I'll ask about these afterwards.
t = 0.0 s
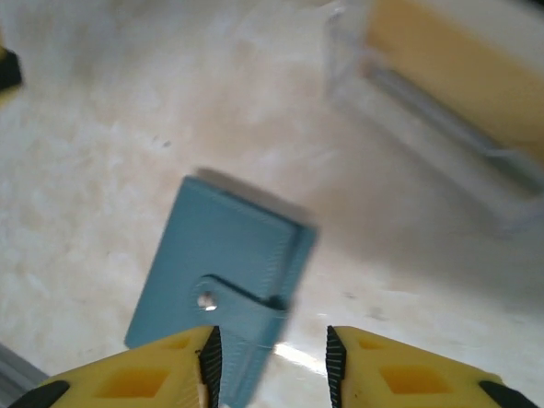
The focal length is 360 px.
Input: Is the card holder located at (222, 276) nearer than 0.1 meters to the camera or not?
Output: No
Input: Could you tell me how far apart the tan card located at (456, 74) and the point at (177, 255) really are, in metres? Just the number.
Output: 0.153
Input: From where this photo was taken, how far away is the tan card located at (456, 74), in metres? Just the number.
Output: 0.122
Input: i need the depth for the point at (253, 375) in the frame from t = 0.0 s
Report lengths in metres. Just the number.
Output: 0.180
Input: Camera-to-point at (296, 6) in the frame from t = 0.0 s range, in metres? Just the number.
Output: 0.192
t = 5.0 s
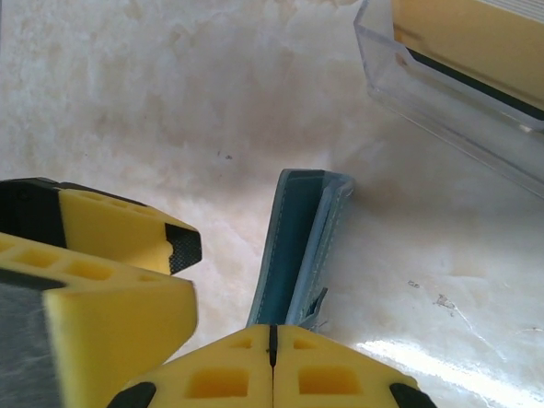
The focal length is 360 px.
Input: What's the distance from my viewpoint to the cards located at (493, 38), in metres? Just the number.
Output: 0.113
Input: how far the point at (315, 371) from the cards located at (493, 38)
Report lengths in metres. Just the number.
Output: 0.113
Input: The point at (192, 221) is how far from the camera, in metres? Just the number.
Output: 0.264
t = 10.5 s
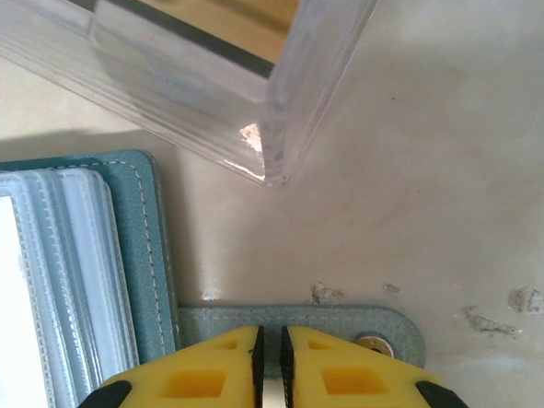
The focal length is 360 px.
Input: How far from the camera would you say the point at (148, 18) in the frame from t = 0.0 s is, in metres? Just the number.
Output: 0.230
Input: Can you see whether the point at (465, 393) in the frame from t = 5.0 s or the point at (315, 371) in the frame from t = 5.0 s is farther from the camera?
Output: point at (465, 393) in the frame from t = 5.0 s
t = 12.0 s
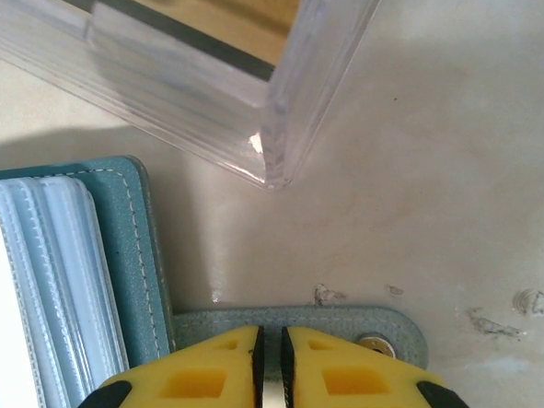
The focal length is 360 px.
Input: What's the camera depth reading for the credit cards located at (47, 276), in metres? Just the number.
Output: 0.078
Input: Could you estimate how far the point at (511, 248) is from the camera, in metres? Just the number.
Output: 0.080
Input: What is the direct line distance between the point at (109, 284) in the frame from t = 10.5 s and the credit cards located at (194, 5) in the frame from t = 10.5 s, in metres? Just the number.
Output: 0.068
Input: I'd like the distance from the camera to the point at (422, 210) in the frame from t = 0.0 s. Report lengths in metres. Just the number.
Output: 0.163
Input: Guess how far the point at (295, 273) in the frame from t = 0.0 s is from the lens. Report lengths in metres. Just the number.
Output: 0.179
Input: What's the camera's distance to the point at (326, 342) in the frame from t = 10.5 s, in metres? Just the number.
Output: 0.080
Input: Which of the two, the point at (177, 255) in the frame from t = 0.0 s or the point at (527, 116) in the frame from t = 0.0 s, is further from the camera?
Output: point at (177, 255) in the frame from t = 0.0 s
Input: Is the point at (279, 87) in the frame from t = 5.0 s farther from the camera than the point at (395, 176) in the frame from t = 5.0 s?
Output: Yes
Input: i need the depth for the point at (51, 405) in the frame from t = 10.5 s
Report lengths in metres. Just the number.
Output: 0.094
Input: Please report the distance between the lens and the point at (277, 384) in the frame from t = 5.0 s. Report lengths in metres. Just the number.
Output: 0.063
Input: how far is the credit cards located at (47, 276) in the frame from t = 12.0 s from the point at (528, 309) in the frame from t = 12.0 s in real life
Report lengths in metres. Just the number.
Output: 0.109
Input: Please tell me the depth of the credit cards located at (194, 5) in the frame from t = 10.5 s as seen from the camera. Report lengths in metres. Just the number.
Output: 0.082
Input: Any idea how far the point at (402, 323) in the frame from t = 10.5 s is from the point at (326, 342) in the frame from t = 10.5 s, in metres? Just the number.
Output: 0.022
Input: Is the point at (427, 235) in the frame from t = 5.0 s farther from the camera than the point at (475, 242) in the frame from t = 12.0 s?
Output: Yes
